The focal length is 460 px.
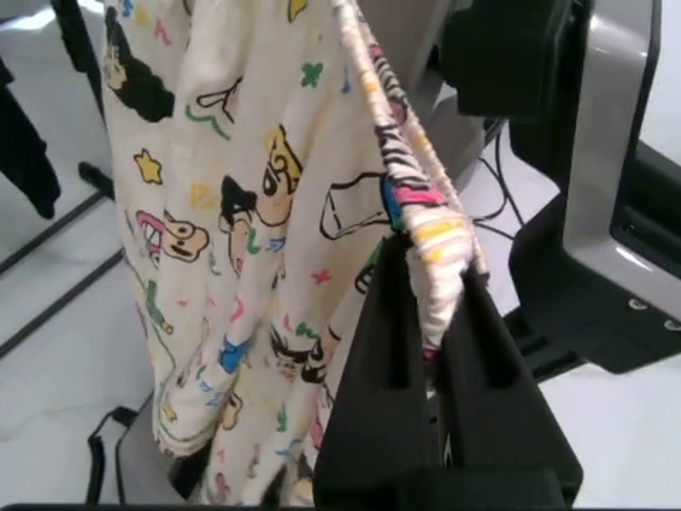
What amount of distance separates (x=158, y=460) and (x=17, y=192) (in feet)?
2.826

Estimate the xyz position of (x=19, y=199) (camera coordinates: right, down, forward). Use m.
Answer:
(-0.796, -0.140, 1.210)

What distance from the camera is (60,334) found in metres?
1.052

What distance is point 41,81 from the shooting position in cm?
141.7

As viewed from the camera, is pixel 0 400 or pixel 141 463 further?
pixel 0 400

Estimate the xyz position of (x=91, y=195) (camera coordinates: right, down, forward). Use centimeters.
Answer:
(-64.0, -15.6, 124.6)

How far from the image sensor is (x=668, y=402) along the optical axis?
4.095 feet

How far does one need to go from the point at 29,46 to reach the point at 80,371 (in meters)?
1.068

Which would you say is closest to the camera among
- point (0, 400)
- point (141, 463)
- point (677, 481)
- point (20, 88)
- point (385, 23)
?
point (141, 463)

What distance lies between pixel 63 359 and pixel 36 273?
22.9 cm

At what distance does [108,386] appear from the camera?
1.013 metres

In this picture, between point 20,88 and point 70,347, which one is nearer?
point 70,347

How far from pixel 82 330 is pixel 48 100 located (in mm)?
740

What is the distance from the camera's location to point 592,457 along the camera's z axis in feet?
3.672

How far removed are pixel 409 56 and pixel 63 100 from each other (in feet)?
3.675

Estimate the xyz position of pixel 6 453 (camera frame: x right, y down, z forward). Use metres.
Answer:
(-0.630, 0.375, 0.921)

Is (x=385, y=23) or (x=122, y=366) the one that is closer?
(x=122, y=366)

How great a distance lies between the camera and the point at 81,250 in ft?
3.823

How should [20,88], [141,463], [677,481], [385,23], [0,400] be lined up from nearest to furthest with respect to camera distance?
[141,463], [0,400], [677,481], [20,88], [385,23]

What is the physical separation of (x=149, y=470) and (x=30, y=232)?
0.743 m

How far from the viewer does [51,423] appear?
0.957 m

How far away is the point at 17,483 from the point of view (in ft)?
2.951

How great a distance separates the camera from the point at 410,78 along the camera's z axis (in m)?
1.717
